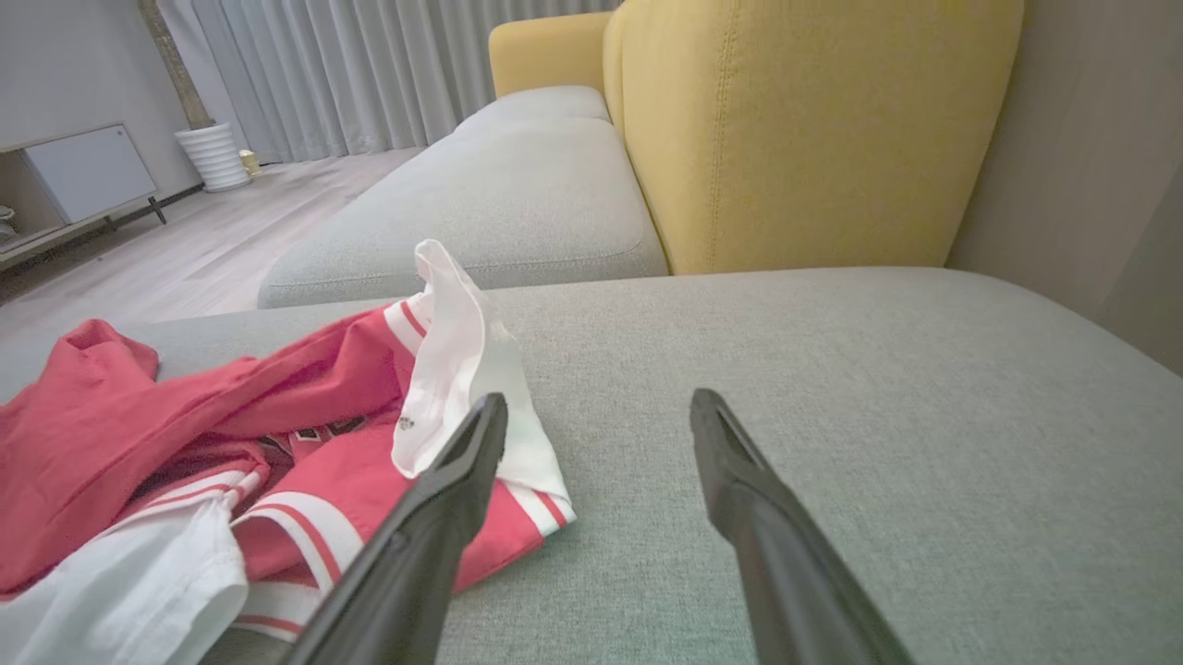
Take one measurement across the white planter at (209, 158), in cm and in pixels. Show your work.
Physical size ~ 27.1 cm
Edge pixels: (194, 164), (236, 148)
Size in the image = sqrt((236 - 194)**2 + (164 - 148)**2) = 45 px
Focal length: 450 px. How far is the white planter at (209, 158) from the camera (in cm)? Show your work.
Depth = focal length * physical size / size in the image = 450 * 27.1 / 45 = 271.0 cm
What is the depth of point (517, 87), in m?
2.519
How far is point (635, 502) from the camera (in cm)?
20.4
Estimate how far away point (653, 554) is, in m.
0.184
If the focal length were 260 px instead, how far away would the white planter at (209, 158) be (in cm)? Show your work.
Depth = focal length * physical size / size in the image = 260 * 27.1 / 45 = 156.6 cm
